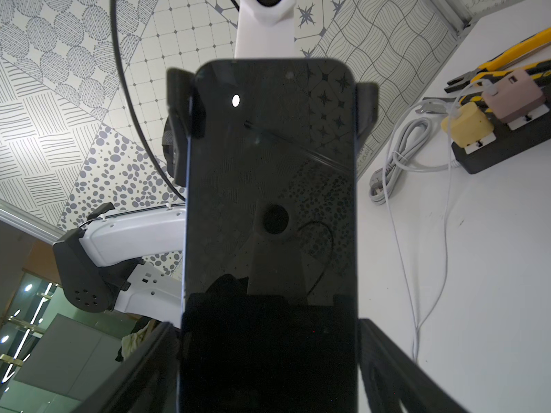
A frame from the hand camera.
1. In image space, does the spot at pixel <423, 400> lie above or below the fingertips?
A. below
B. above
A
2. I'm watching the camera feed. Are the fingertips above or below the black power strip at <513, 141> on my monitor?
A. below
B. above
A
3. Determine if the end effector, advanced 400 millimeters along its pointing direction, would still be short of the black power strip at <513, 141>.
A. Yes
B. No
B
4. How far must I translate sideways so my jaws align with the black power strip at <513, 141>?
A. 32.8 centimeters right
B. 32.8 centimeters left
A
